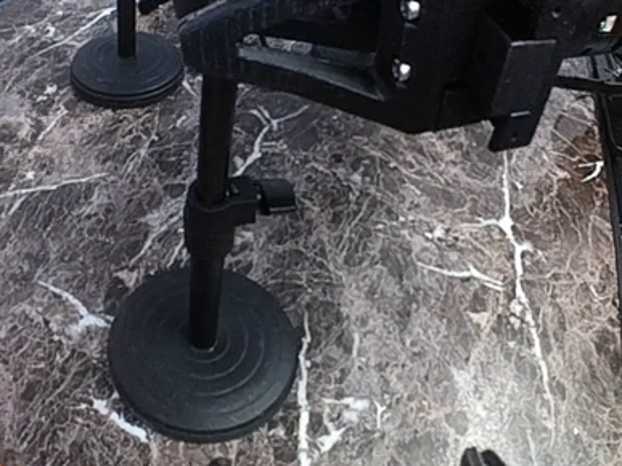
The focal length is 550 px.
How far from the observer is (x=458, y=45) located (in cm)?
14.5

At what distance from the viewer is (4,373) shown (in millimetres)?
290

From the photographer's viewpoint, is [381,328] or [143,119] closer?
[381,328]

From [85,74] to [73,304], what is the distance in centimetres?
22.5

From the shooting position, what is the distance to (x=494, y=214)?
1.479ft

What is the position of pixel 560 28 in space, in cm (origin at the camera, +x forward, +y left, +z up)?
(12.7, -6.5, 5.3)

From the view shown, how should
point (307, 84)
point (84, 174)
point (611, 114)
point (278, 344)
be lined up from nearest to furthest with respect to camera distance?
point (307, 84)
point (278, 344)
point (84, 174)
point (611, 114)

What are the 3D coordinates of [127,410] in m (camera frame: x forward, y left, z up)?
(0.295, 0.105, -0.103)

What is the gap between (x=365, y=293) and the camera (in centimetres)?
37.8

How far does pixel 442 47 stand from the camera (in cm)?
14.3

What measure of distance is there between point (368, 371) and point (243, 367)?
8.2 cm

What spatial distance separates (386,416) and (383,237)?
0.142 meters

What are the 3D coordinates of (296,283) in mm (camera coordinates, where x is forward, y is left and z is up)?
(373, 10, -34)

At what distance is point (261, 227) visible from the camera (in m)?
0.399

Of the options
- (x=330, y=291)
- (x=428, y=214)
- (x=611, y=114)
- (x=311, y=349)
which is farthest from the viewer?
(x=611, y=114)

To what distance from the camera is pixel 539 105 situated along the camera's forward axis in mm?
148

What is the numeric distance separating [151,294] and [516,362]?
0.810 ft

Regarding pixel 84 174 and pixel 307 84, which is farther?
pixel 84 174

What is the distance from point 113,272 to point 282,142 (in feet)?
0.607

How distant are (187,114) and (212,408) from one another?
267mm

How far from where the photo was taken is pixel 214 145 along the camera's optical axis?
7.46 inches

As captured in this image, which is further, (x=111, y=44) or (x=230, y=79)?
(x=111, y=44)

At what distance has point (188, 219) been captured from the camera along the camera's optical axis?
0.219m
